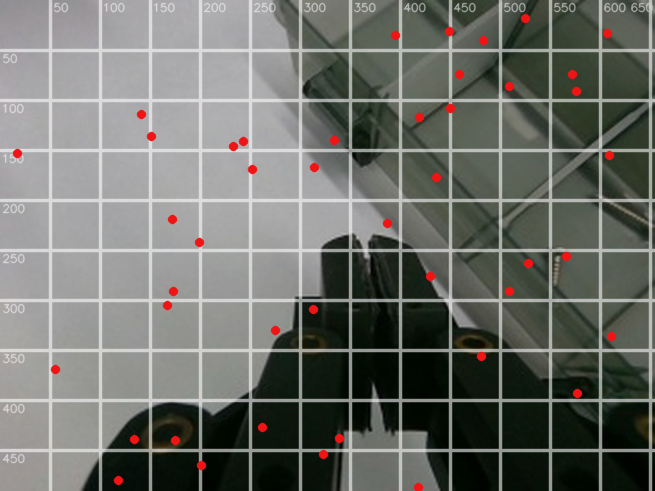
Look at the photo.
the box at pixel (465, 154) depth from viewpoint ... 16.0 cm.
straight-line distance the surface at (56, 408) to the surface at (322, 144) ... 12.8 cm.
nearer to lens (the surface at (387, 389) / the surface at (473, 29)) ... The surface at (387, 389).
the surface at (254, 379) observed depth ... 14.5 cm.
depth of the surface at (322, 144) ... 16.4 cm.
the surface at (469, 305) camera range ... 14.8 cm.
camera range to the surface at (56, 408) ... 14.5 cm.
